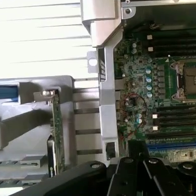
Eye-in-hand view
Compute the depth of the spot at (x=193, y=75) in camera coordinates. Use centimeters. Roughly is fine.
About 34 centimeters from the camera.
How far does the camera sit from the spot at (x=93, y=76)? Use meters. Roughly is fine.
Around 0.38 meters.
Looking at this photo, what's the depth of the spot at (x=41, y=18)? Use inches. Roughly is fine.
About 15 inches from the camera.
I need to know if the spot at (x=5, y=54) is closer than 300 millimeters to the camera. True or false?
false
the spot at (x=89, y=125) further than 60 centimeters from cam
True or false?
false
